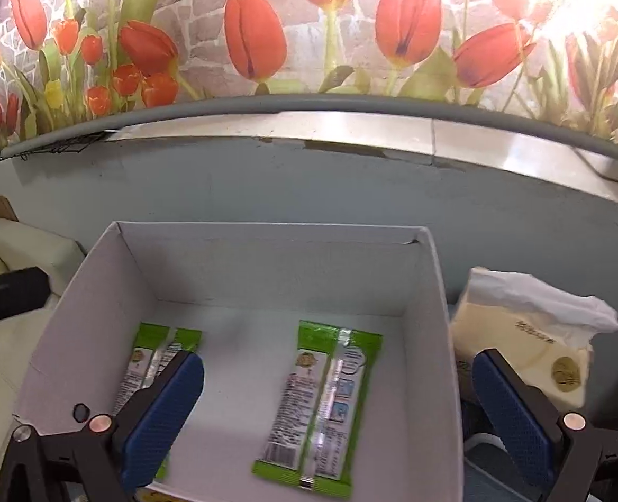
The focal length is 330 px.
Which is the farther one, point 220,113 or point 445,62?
point 220,113

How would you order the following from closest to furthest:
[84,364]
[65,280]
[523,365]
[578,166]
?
1. [523,365]
2. [84,364]
3. [578,166]
4. [65,280]

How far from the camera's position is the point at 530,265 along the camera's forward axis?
0.349 meters

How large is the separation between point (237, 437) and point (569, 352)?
281mm

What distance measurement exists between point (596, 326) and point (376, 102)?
270 mm

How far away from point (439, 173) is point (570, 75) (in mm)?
186

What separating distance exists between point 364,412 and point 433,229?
226mm

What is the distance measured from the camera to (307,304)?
1.029 ft

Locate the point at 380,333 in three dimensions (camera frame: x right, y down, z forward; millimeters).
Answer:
(68, 80, 302)

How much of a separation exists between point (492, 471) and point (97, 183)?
68.5 centimetres

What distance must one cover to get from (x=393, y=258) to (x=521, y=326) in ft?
0.387

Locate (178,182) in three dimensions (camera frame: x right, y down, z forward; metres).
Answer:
(-0.189, -0.099, 0.438)

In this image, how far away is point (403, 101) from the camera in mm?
279

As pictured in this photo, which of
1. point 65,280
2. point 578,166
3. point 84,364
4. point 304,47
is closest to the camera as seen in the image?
point 84,364

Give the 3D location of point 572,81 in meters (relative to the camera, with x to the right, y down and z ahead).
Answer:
(0.255, -0.172, 0.209)

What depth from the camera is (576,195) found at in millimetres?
272

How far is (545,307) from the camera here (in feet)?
0.547

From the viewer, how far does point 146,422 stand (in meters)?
0.069

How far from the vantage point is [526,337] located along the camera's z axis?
20.0 centimetres

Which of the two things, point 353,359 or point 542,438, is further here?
point 353,359

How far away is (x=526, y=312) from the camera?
17.7 centimetres

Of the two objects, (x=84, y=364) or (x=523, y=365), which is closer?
(x=523, y=365)

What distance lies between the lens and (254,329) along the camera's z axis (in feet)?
1.026
